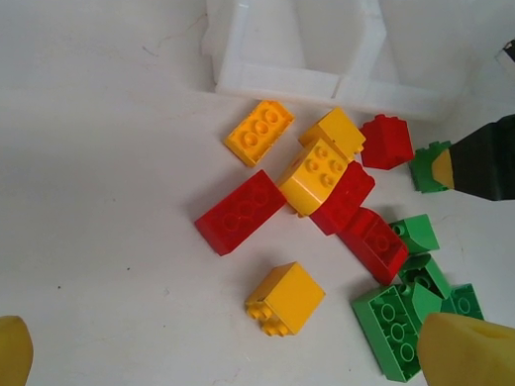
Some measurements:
I'm about to grab the red lego at 251,205. How wide is it? In centimetres, please. A rough figure will do.
Answer:
3 cm.
How much is the width of the yellow lego at 288,295? In centimetres, please. A rough figure will do.
Answer:
5 cm.
What's the biggest dimension of the red lego at 251,205? In centimetres, please. A rough figure will do.
Answer:
7 cm.
What's the range from the camera to the yellow brick at 312,176? In centimetres, please. A rough figure will do.
Answer:
29 cm.
